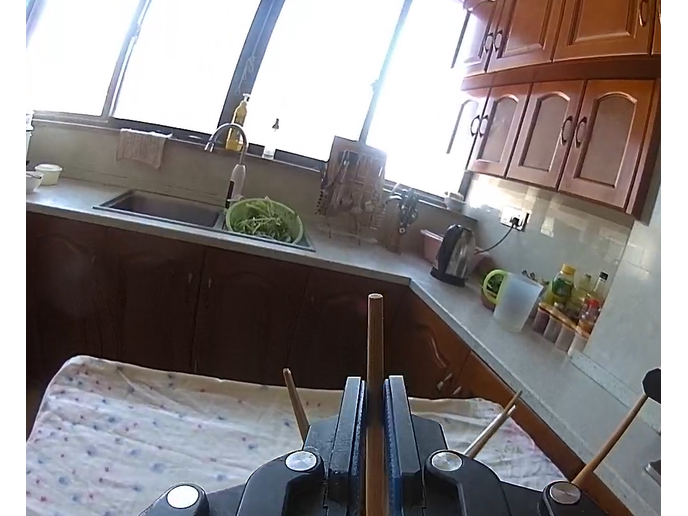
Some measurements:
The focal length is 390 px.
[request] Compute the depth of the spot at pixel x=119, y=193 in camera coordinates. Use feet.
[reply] 4.6
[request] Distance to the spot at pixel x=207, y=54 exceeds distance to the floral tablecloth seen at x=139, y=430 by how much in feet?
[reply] 4.1
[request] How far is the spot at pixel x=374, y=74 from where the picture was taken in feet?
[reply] 6.1
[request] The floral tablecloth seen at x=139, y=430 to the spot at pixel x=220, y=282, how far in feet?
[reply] 2.8
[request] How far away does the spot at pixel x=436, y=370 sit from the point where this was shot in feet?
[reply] 3.6
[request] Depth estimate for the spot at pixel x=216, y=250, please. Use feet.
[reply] 3.9
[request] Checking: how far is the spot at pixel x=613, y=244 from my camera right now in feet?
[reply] 3.6
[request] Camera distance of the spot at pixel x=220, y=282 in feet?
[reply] 4.1
